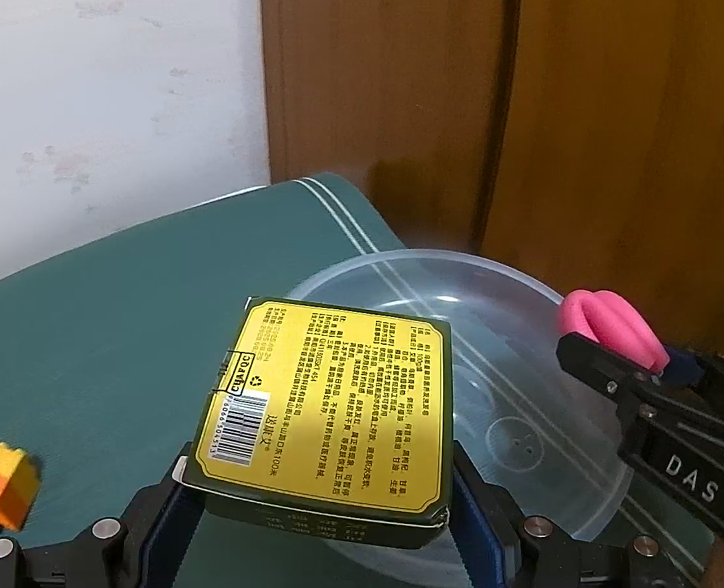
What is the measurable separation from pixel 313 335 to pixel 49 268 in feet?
0.96

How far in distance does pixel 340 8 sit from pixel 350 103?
10.6 cm

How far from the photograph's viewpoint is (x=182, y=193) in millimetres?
555

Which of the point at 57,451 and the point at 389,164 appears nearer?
the point at 57,451

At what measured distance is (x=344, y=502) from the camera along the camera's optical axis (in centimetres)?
7.6

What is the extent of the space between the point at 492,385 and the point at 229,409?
196 millimetres

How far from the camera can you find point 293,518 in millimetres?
78

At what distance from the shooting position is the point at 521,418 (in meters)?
0.22

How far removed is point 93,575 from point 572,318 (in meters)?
0.19

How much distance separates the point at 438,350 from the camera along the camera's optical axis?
0.10 m

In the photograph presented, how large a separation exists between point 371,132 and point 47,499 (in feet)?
1.31

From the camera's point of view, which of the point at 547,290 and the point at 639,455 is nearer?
the point at 639,455

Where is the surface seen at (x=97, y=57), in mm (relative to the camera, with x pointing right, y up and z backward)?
(-331, 327, -371)

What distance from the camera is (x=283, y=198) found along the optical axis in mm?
341

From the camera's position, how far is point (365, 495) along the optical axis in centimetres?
7.7

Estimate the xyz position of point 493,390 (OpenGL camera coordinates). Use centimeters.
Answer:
(8.5, -5.9, -23.9)

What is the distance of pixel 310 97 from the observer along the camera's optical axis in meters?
0.44

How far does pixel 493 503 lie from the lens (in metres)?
0.08

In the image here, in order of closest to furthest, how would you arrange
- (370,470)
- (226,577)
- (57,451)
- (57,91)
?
1. (370,470)
2. (226,577)
3. (57,451)
4. (57,91)

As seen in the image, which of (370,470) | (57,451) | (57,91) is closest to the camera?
(370,470)

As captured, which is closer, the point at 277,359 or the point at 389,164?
the point at 277,359

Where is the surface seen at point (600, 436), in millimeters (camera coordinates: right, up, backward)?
(141, -77, -191)

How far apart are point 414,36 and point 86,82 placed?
16.50 inches
